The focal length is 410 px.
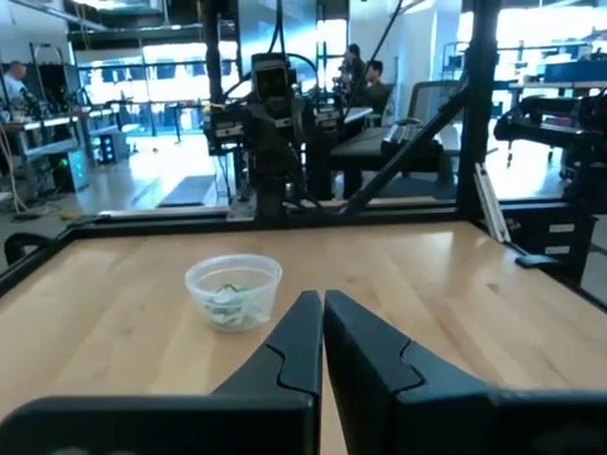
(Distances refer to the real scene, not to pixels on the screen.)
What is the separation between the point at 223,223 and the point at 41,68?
4555mm

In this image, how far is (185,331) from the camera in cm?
43.3

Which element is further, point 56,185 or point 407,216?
point 56,185

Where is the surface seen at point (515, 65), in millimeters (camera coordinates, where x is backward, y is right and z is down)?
(-4191, 2099, -1615)

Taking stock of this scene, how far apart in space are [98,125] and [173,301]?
15.732 ft

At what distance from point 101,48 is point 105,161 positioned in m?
1.267

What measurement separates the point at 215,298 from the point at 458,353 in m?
0.237

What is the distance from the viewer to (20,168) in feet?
13.075

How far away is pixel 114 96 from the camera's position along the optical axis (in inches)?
180.75

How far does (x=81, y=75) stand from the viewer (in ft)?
14.858

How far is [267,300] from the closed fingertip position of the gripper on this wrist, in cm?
32.7

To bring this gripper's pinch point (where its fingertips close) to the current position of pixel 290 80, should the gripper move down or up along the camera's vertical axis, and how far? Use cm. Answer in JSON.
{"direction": "up", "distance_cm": 22.3}

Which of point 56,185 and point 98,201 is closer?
point 98,201

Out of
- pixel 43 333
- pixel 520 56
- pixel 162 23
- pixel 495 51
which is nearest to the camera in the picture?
pixel 43 333

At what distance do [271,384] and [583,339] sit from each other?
45.7 centimetres

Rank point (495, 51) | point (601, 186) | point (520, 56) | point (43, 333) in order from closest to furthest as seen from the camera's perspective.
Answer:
point (43, 333)
point (495, 51)
point (601, 186)
point (520, 56)

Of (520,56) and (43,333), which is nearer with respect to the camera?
(43,333)

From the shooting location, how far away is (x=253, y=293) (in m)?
0.408

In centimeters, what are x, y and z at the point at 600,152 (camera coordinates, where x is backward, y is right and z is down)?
(-76.6, 53.3, -13.5)

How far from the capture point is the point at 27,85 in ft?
13.206

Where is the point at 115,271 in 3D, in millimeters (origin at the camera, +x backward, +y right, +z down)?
(-585, -277, 65)

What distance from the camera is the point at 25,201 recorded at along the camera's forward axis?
400.4 cm

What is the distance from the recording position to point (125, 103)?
4509 mm

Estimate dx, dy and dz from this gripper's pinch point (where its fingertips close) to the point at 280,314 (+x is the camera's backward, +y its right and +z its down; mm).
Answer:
(-357, -31, 79)

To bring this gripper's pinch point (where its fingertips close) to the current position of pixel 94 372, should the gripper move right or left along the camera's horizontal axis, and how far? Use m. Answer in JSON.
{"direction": "left", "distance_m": 0.199}

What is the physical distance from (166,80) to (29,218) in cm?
208.4

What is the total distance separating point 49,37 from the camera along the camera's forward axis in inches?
174.21
